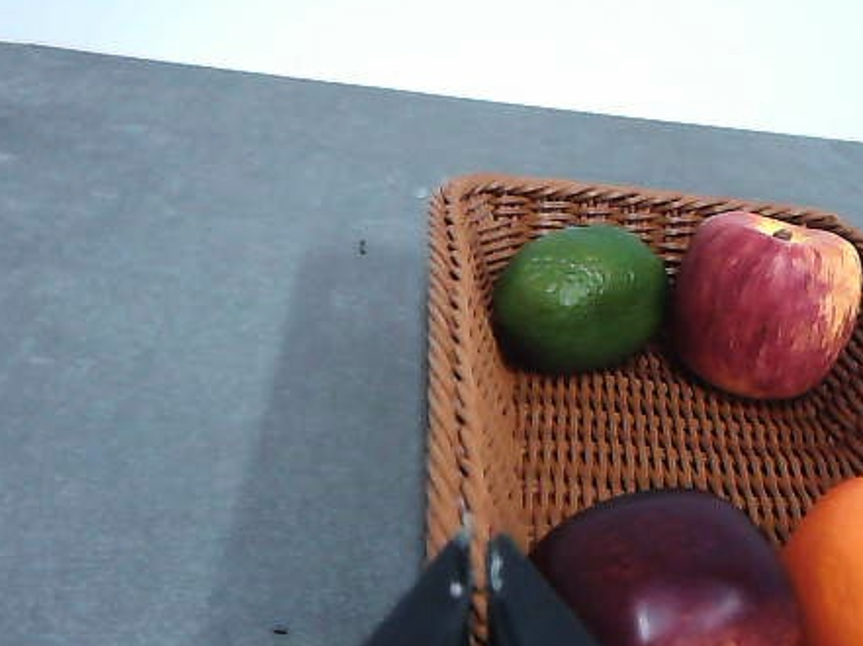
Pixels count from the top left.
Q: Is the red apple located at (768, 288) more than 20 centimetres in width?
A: No.
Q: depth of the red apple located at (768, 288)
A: About 332 millimetres.
